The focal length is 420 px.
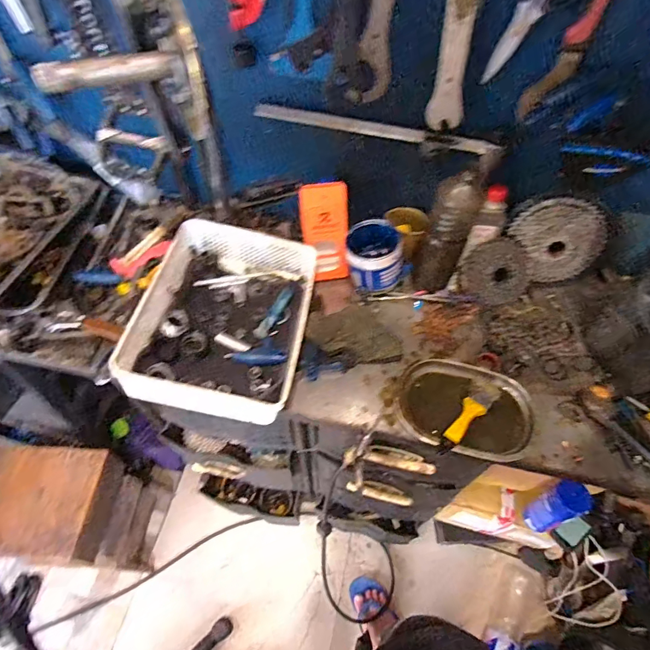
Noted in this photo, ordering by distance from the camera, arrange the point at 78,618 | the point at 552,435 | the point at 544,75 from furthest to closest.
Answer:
the point at 78,618 → the point at 552,435 → the point at 544,75

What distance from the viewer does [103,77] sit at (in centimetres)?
38.7

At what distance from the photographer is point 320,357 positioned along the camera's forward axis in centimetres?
71.2

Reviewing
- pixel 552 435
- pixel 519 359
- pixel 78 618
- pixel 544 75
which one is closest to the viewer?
pixel 544 75

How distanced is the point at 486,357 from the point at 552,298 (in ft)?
0.642

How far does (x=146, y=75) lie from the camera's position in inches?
15.87

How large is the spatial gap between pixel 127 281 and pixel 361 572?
107.3 cm

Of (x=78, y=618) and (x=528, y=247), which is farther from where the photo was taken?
(x=78, y=618)

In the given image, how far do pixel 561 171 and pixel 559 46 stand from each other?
19.8 centimetres

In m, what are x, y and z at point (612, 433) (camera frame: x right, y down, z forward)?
(0.446, 0.169, 0.654)

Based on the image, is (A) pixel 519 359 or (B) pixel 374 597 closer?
(A) pixel 519 359

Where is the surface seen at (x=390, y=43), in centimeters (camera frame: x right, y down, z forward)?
(9.1, -39.1, 59.0)

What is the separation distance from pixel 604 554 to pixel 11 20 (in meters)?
1.551

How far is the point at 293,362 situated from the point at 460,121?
1.421 ft

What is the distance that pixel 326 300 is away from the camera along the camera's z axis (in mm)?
818

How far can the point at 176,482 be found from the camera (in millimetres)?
1426

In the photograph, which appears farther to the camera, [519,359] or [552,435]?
[519,359]

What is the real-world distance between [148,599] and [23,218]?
45.11 inches

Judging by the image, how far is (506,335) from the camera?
2.501 ft

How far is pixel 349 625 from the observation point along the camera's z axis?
119.7 centimetres

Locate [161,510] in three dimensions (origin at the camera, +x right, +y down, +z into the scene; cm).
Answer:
(-53.0, 60.2, 137.6)

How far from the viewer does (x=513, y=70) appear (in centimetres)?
57.0

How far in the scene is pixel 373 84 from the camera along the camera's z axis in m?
0.634
